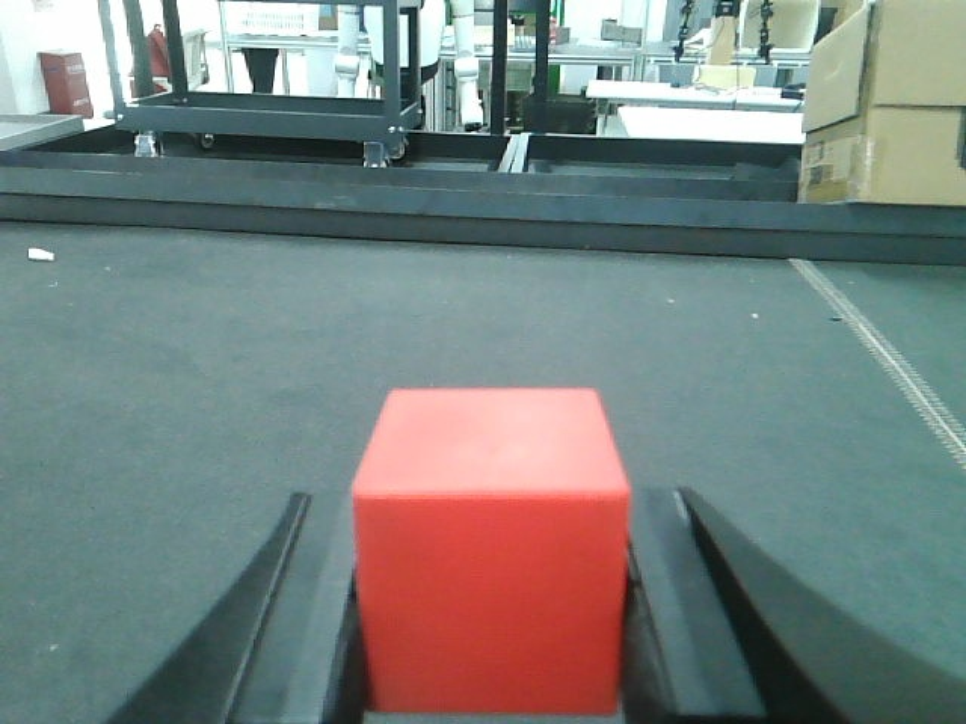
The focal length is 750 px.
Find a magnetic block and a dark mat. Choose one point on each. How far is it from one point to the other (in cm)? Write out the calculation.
Magnetic block: at (491, 549), depth ≈ 9.0 cm
Dark mat: at (227, 346), depth ≈ 75.4 cm
Offset in the image plane ≈ 26.1 cm
Depth offset = 75.4 - 9.0 = 66.4 cm
Total distance = √(offset in the image plane² + depth offset²) = √(26.1² + 66.4²) = 71.3 cm
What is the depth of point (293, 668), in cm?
8.4
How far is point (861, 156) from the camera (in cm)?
95.6
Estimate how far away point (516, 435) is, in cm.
9.8
